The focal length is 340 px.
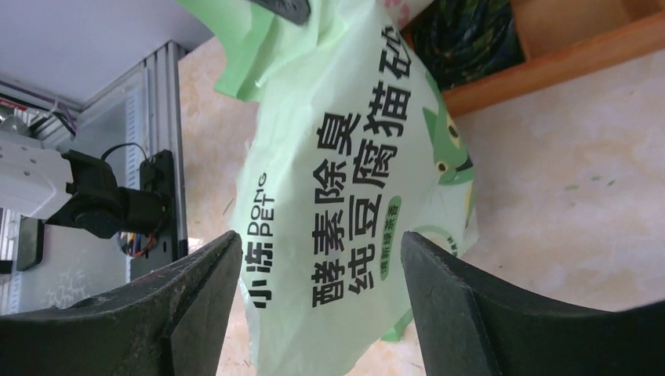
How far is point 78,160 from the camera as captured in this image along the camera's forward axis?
1.304ft

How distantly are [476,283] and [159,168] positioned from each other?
0.537 metres

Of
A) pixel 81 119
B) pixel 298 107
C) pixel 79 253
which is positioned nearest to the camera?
pixel 298 107

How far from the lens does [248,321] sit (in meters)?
0.167

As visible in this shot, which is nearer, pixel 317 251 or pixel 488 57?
pixel 317 251

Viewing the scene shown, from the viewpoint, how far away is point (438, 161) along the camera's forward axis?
0.701ft

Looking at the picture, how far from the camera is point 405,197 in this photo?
206 mm

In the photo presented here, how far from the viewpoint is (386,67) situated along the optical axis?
7.07 inches

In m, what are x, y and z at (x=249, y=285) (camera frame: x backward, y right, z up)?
(-0.164, -0.040, -0.046)

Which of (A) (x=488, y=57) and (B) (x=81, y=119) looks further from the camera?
(B) (x=81, y=119)

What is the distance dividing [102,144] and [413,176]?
2.167 feet

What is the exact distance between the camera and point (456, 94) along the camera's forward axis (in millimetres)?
285

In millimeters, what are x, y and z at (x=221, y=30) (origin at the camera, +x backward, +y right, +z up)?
(-230, -76, 109)

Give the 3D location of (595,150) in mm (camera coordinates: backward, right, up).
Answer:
(-272, 213, 33)

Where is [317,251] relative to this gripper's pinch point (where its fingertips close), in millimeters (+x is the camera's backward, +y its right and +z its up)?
(-25, -4, -11)

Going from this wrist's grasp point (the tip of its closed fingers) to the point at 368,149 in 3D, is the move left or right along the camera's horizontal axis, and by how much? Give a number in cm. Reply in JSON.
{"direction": "right", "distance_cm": 2.4}

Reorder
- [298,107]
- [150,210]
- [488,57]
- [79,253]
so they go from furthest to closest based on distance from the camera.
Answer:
[79,253] → [150,210] → [488,57] → [298,107]

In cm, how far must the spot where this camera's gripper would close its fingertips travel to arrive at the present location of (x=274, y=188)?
3.5

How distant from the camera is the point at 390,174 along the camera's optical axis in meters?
0.196

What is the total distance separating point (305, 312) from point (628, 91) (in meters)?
0.304

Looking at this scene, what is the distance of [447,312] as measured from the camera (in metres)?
0.095

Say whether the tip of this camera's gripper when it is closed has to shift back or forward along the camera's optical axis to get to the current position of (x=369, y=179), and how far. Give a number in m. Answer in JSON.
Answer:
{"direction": "forward", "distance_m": 0.039}

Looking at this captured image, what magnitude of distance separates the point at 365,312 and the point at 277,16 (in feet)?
0.601

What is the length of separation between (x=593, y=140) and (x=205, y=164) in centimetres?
45.4

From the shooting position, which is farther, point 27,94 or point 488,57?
point 27,94

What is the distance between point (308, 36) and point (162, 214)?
39.7cm

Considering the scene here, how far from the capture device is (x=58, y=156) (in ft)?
1.247
